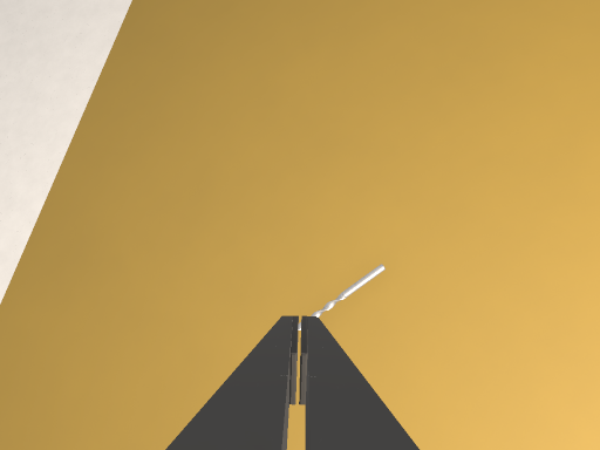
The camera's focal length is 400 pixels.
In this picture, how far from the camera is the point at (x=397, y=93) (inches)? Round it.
The depth is 11 in.
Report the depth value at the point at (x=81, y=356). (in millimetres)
About 256 mm from the camera.
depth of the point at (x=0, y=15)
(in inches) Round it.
Close to 67 in.
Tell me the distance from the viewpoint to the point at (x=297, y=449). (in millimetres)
About 217 mm from the camera.
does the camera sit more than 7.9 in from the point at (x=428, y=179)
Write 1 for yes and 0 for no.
1
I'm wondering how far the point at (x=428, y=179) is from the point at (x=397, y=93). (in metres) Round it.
That's roughly 0.07 m.
